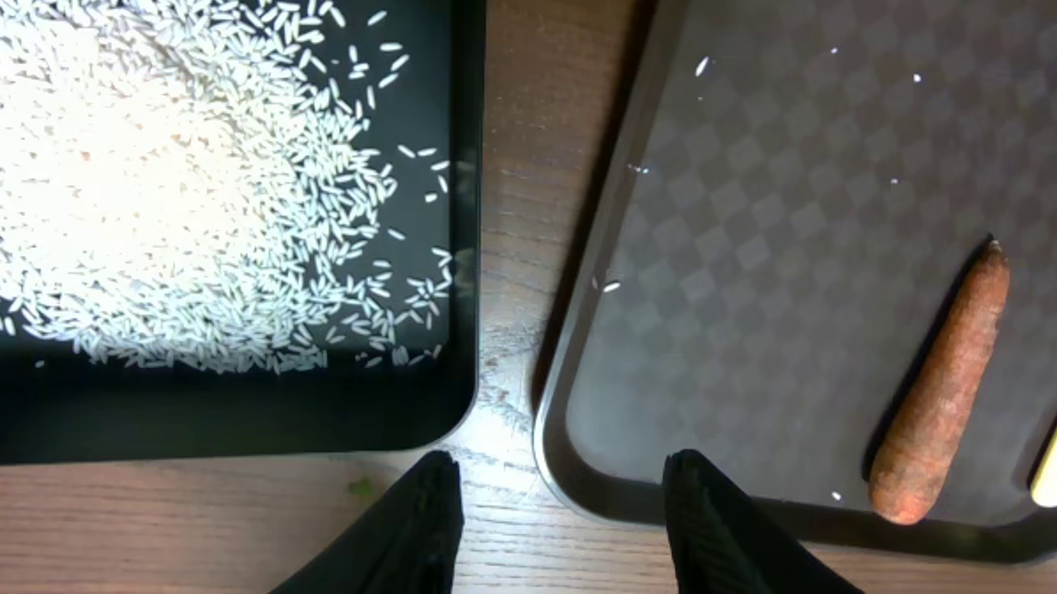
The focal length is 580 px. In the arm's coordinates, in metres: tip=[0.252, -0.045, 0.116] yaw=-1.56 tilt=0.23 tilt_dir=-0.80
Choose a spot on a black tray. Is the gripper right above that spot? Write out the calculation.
Black tray: pixel (76, 411)
Going straight down, the gripper lands at: (498, 266)
Error right in the picture: about -0.144 m
Error up in the picture: about -0.042 m
Picture right, in the arm's axes = (cos(yaw), sin(yaw)) = (cos(-1.56), sin(-1.56)) = (0.011, -1.000)
Picture up, in the arm's axes = (-sin(yaw), cos(yaw)) = (1.000, 0.011)
Move = error right * picture right + error up * picture up = -0.144 * (0.011, -1.000) + (-0.042) * (1.000, 0.011) = (-0.044, 0.144) m
New position = tip + move = (0.252, -0.045) + (-0.044, 0.144) = (0.208, 0.099) m
Length of the move = sqrt((-0.044)^2 + 0.144^2) = 0.151 m
Lined up (within 0.02 m)? 0.151 >= 0.02, so no
